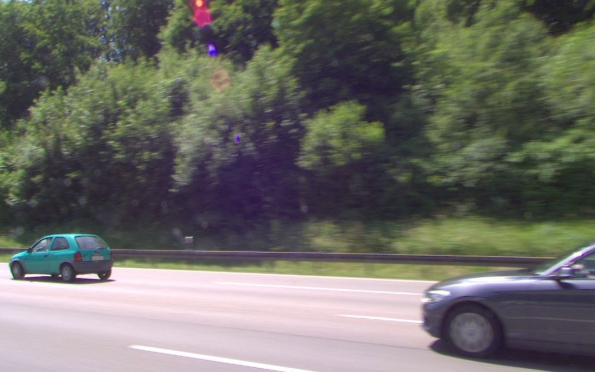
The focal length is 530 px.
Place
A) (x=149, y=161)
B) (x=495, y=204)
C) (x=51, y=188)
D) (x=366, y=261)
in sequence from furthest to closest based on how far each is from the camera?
1. (x=51, y=188)
2. (x=149, y=161)
3. (x=495, y=204)
4. (x=366, y=261)

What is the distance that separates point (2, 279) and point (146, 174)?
44.4 feet

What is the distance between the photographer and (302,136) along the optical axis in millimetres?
26763

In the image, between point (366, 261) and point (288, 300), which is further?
point (366, 261)

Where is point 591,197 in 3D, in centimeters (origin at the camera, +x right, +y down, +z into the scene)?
(1079, 42, 2037)

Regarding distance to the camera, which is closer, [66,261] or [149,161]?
[66,261]

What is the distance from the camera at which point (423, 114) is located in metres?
28.6

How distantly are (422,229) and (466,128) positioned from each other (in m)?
8.30

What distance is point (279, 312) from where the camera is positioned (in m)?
9.70

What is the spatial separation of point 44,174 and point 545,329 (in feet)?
109

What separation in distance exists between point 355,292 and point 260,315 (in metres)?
4.34

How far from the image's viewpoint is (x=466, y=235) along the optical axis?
20363mm

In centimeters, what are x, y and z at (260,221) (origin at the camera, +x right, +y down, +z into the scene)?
(-186, 172, 2604)

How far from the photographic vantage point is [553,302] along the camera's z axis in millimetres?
5813

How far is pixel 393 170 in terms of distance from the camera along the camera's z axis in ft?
78.8

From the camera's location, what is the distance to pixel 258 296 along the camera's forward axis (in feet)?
39.6

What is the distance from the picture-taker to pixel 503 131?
867 inches

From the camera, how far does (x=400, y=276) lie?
18325 mm

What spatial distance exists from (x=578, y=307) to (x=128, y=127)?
1083 inches

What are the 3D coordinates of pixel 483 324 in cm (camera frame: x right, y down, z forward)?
(225, 163, 650)

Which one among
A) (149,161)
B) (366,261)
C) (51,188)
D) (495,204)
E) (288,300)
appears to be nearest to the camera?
(288,300)

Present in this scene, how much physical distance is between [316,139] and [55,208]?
740 inches

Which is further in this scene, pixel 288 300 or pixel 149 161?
pixel 149 161
